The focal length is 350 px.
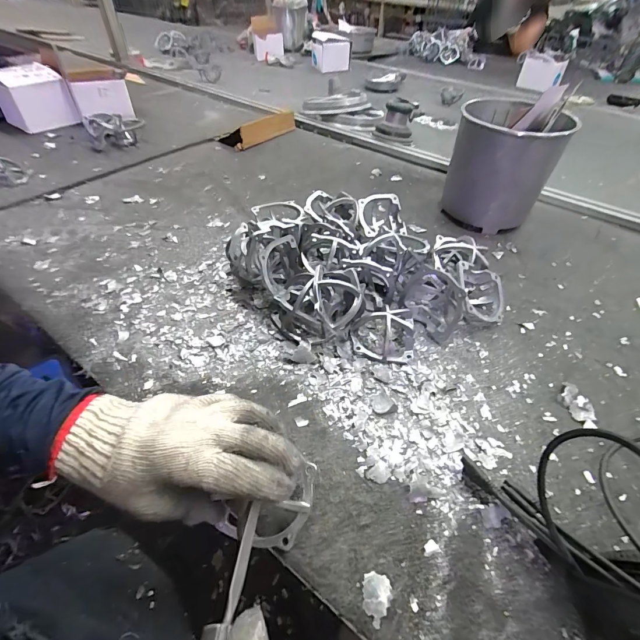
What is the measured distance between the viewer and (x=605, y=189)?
0.848 metres

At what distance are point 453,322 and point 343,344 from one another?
14.0 centimetres

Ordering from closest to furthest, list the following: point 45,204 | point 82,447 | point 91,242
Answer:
1. point 82,447
2. point 91,242
3. point 45,204

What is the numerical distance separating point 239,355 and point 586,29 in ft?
8.963

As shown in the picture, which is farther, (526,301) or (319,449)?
(526,301)

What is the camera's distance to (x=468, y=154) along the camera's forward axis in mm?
625

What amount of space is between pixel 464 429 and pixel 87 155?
98.4 cm

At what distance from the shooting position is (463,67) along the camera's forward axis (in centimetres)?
181.6

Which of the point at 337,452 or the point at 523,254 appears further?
the point at 523,254

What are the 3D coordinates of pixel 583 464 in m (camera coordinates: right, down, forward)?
(0.265, 0.145, 0.352)

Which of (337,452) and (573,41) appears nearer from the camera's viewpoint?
(337,452)

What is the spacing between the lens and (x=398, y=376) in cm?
41.7

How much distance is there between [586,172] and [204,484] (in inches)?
42.77

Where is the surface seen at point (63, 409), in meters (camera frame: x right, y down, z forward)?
(-0.212, 0.074, 0.288)

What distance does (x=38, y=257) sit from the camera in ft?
1.803

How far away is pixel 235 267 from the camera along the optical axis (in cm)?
48.3

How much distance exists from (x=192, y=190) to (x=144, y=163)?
0.602ft

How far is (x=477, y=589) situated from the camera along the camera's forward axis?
0.904 feet

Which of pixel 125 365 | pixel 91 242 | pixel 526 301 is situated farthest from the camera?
pixel 91 242

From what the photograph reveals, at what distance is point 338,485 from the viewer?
1.074 ft

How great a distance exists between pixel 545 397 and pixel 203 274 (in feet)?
1.603

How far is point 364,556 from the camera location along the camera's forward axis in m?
0.287

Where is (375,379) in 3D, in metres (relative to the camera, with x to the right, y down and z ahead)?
(0.066, 0.071, 0.413)
